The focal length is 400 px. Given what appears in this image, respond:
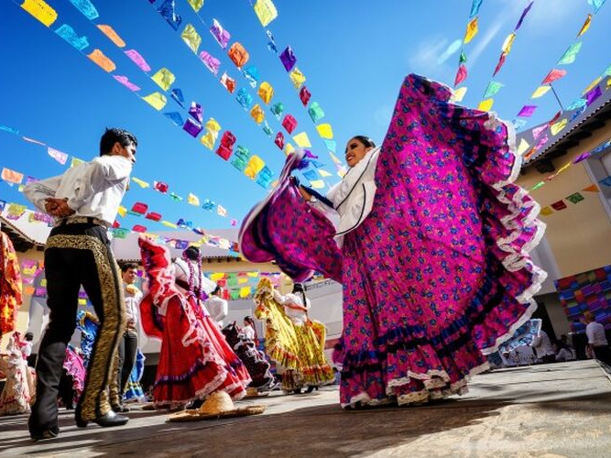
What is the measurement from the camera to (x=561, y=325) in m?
14.7

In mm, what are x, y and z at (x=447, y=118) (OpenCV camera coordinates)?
(849, -669, 2499)

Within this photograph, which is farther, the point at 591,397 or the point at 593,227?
the point at 593,227

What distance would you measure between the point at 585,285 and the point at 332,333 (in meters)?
9.81

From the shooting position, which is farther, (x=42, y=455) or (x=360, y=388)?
(x=360, y=388)

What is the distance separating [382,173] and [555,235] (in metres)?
14.2

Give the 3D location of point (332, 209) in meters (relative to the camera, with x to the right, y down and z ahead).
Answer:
(0.18, -0.14, 2.80)

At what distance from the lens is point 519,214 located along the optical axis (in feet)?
7.54

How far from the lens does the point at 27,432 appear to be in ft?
7.04

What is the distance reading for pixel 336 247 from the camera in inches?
114

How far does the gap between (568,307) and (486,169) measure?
14.0m

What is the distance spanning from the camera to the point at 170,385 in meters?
3.22

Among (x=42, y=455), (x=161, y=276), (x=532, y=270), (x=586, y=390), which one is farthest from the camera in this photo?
(x=161, y=276)

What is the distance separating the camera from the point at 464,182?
8.11 ft

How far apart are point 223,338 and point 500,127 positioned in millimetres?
2718

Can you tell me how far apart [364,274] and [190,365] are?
166cm

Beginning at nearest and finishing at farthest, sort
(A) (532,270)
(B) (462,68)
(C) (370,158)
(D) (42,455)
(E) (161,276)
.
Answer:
1. (D) (42,455)
2. (A) (532,270)
3. (C) (370,158)
4. (E) (161,276)
5. (B) (462,68)

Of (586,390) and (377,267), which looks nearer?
(586,390)

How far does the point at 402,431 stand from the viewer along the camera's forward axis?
1.13 metres

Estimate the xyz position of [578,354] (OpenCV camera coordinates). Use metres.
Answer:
(7.23, 3.34, 11.34)

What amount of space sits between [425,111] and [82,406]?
2.55 meters

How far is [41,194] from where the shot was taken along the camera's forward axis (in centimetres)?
222

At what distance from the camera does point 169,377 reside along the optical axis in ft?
10.8
